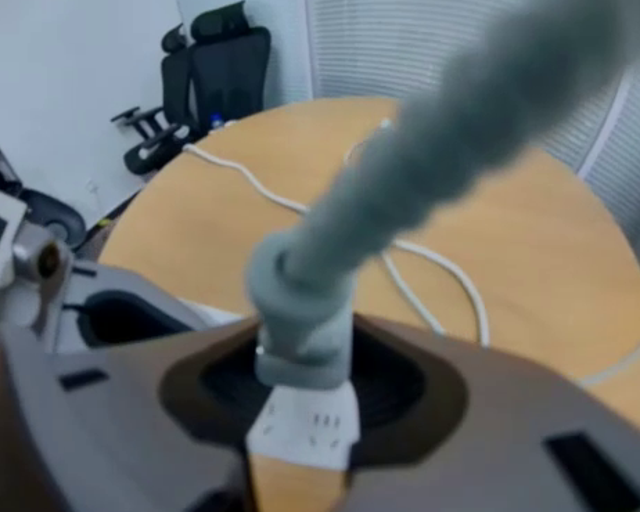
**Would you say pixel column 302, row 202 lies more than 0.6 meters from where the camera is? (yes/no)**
no

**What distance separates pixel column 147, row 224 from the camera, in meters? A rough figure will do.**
0.26 meters, roughly.

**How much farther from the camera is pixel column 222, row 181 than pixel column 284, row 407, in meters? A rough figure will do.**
That's about 0.17 meters.

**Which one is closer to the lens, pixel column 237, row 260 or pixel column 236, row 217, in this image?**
Pretty sure it's pixel column 237, row 260.

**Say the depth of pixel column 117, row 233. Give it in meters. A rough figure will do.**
Depth: 0.25 meters.

